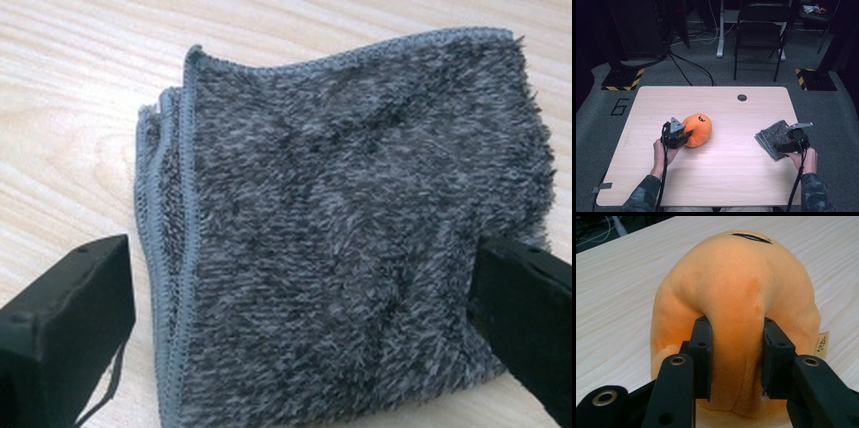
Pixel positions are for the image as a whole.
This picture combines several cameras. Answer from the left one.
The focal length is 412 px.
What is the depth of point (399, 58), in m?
0.16
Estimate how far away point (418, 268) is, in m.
0.14
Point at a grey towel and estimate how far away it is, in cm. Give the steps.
Pixel: (339, 217)
Opposite edges: (144, 249), (551, 200)
Span in the image = sqrt((551 - 144)**2 + (249 - 200)**2) = 410 px
True span ~ 14.8 cm
Depth = focal length * true span / span in the image = 412 * 14.8 / 410 = 14.9 cm
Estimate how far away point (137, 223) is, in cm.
16.1
